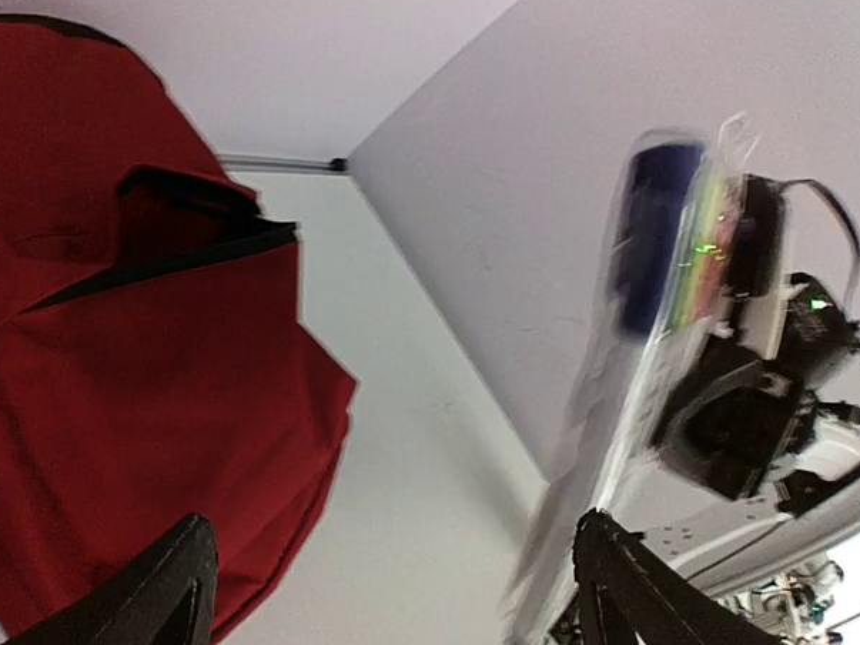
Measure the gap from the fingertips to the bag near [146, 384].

0.130 m

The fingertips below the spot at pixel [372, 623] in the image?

no

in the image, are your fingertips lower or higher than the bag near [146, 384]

lower

